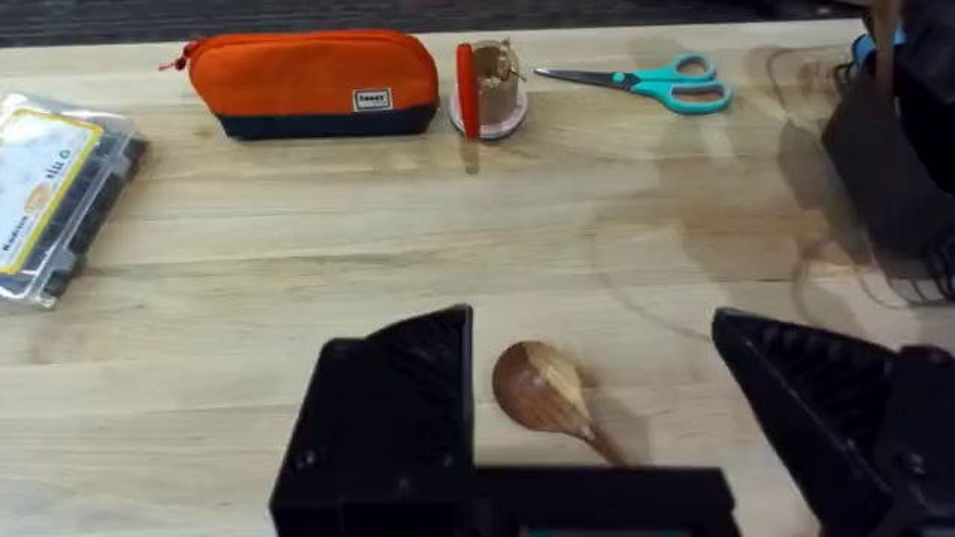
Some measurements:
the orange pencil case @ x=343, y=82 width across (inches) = 4.0
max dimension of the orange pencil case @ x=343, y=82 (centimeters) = 22.8
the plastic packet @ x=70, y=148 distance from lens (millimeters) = 513
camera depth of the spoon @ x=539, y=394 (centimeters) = 46.5
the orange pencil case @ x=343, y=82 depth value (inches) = 20.0
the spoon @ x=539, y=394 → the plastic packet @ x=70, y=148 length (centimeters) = 49.2
